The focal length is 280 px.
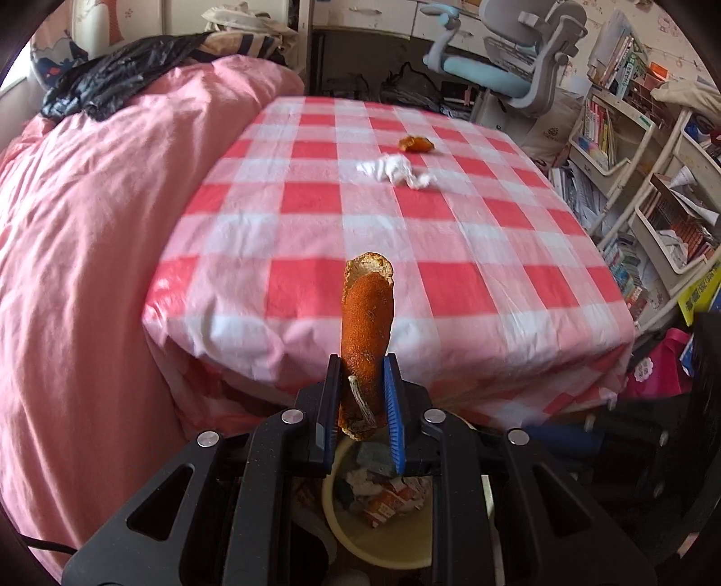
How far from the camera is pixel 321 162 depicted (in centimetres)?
29.0

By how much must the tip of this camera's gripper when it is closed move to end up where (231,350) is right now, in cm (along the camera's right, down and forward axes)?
(-8.1, 0.1, 3.1)

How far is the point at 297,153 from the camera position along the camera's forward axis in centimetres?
29.7

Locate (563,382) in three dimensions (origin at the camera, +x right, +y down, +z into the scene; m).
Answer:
(0.255, 0.111, 0.265)

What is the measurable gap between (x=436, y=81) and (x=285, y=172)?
5.392 feet

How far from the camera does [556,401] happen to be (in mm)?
287

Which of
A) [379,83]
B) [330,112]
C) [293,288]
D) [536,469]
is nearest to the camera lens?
[536,469]

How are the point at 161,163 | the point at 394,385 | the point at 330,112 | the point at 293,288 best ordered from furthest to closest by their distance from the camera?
the point at 330,112 → the point at 161,163 → the point at 293,288 → the point at 394,385

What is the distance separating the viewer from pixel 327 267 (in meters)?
0.199

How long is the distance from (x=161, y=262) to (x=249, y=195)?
0.343 ft

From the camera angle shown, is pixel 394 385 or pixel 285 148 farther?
pixel 285 148

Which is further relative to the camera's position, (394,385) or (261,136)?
(261,136)

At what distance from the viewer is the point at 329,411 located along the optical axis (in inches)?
3.27

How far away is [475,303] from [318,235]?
0.134 metres

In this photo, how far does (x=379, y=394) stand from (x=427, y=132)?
1.409ft

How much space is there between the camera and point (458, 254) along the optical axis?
0.227 m

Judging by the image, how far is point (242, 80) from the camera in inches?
15.28

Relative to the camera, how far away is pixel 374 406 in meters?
0.108

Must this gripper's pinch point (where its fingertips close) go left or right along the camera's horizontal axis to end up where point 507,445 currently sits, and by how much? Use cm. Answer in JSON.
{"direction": "right", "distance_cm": 4.2}

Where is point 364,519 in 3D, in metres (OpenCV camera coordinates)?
(0.009, 0.383, 0.357)

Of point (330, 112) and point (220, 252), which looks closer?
point (220, 252)

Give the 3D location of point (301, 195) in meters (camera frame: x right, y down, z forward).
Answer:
(-0.054, -0.092, 0.248)

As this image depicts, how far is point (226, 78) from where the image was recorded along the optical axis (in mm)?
391

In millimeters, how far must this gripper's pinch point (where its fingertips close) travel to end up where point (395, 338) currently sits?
48

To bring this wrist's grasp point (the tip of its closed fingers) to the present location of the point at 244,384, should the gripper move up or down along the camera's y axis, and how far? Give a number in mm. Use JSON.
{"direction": "down", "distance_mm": 36}

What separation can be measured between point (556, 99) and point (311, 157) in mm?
961

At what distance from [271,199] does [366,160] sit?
0.432 feet
